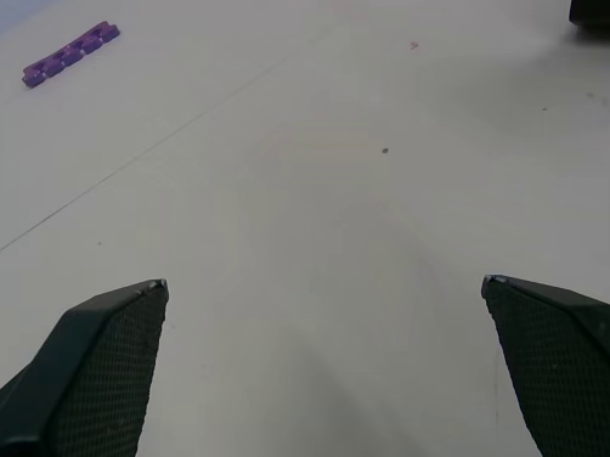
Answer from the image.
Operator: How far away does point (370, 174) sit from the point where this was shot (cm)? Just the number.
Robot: 22.0
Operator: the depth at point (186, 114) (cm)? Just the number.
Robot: 30.7
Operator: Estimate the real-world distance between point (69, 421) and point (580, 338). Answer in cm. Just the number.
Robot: 7.2
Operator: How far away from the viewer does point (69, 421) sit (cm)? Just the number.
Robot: 5.8
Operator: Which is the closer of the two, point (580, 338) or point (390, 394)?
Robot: point (580, 338)
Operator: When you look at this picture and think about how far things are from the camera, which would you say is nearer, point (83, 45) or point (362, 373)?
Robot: point (362, 373)
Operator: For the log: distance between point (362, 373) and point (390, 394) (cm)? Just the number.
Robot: 1.2
